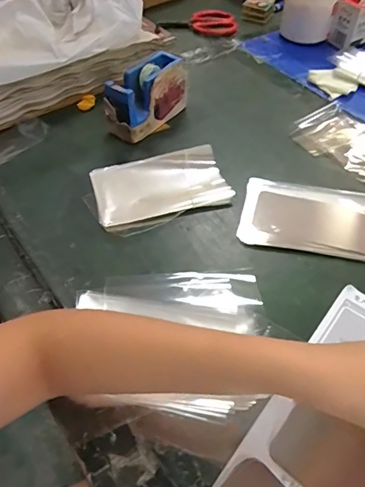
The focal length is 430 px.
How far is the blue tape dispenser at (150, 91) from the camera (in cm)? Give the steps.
Edges: (108, 119), (187, 71)
Physical span ~ 13.8 cm
Apparent span = sqrt((187 - 108)**2 + (119 - 71)**2) = 92 px
Distance = focal length * physical span / apparent span = 430 * 13.8 / 92 = 64.5 cm
